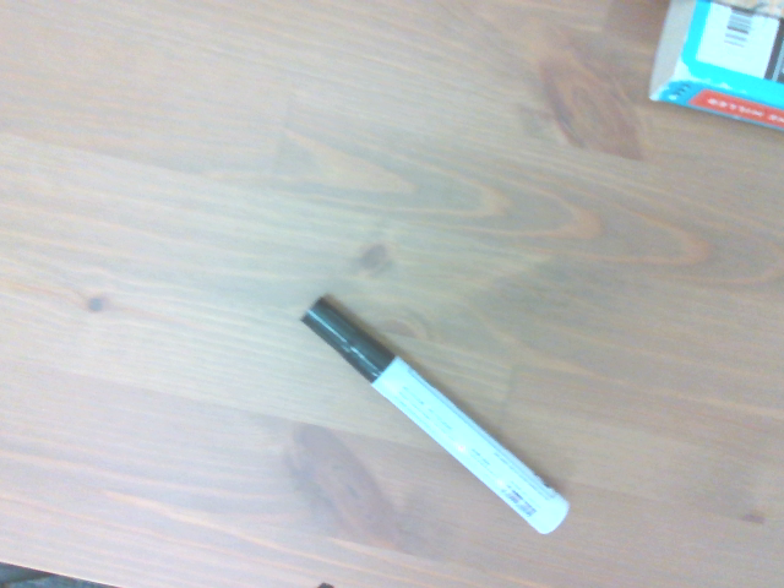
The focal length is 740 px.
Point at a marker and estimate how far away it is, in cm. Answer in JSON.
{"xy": [502, 472], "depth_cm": 29.0}
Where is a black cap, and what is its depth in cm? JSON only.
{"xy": [360, 349], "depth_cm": 28.8}
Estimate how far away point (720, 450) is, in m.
0.31
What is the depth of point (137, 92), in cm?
29.6
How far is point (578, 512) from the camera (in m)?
0.31
